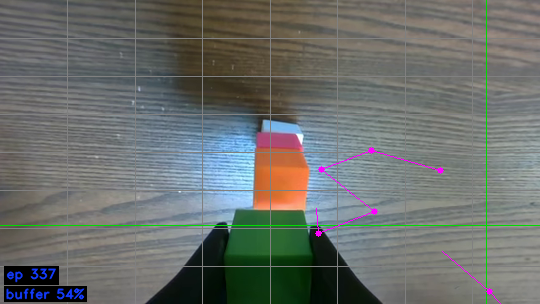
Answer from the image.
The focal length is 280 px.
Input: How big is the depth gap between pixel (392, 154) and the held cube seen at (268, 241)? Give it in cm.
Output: 12.8 cm
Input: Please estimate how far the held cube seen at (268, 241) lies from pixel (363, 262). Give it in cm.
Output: 19.5 cm
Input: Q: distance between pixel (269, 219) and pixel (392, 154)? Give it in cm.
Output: 15.3 cm
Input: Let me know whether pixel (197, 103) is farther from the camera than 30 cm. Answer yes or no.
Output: no
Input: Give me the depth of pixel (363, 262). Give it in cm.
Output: 24.6 cm
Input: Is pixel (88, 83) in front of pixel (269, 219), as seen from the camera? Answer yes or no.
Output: no
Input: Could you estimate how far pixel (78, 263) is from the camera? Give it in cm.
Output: 23.2 cm
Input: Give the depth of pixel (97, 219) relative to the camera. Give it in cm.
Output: 21.9 cm
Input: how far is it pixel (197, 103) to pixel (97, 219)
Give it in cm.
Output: 12.6 cm
